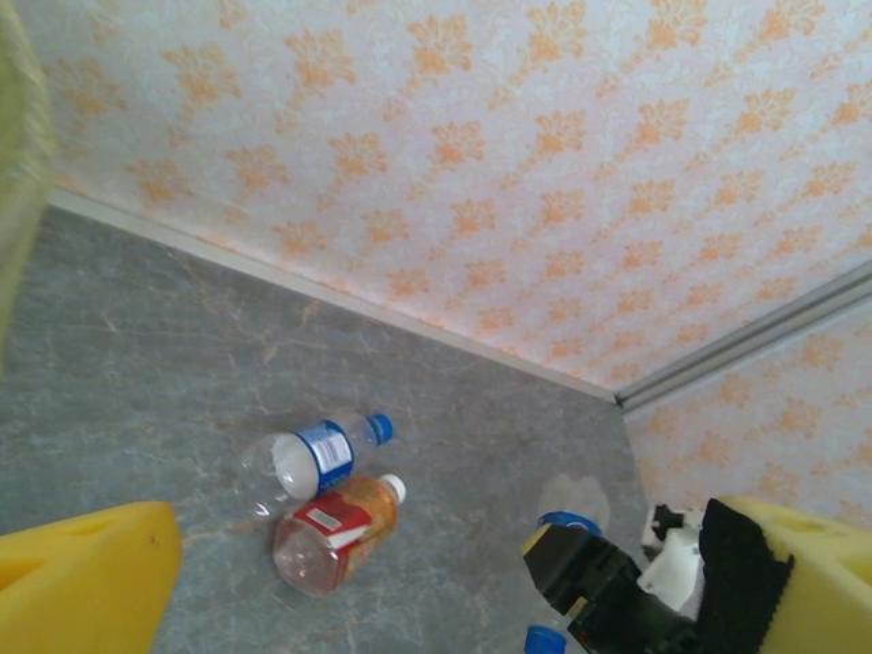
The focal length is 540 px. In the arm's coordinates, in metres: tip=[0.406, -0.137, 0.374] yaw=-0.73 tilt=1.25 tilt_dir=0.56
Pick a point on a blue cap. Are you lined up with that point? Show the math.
Blue cap: pixel (382, 428)
Where the gripper would land, going straight down: below the picture
Gap right in the picture ~ 0.186 m
Gap up in the picture ~ 0.221 m
Picture right, in the arm's axes = (cos(yaw), sin(yaw)) = (cos(-0.73), sin(-0.73)) = (0.745, -0.667)
Picture up, in the arm's axes = (-sin(yaw), cos(yaw)) = (0.667, 0.745)
Move = gap right * picture right + gap up * picture up = 0.186 * (0.745, -0.667) + 0.221 * (0.667, 0.745) = (0.286, 0.041) m
Goal = tip + move = (0.406, -0.137) + (0.286, 0.041) = (0.692, -0.096) m
Length of the move = sqrt(0.286**2 + 0.041**2) = 0.289 m
Lined up (within 0.02 m)? 0.289 >= 0.02, so no
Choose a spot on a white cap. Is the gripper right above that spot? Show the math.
White cap: pixel (394, 487)
Where the gripper would land, going straight down: below the picture
Gap right in the picture ~ 0.207 m
Gap up in the picture ~ 0.171 m
Picture right, in the arm's axes = (cos(yaw), sin(yaw)) = (cos(-0.73), sin(-0.73)) = (0.745, -0.667)
Picture up, in the arm's axes = (-sin(yaw), cos(yaw)) = (0.667, 0.745)
Move = gap right * picture right + gap up * picture up = 0.207 * (0.745, -0.667) + 0.171 * (0.667, 0.745) = (0.268, -0.011) m
Goal = tip + move = (0.406, -0.137) + (0.268, -0.011) = (0.674, -0.148) m
Length of the move = sqrt(0.268**2 + (-0.011)**2) = 0.268 m
Lined up (within 0.02 m)? 0.268 >= 0.02, so no
